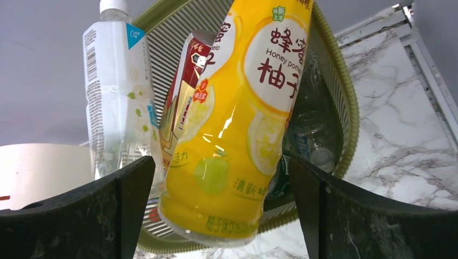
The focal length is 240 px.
[request] In an unaltered print of this photo, which half, left or right, should you tell a friend to check for the part of the bin near (345,108)?
A. left
B. right
[reply] B.
[request] Hit the bin near (345,108) from its right side, as seen in the image: would it move toward the picture's middle?
A. yes
B. no
[reply] A.
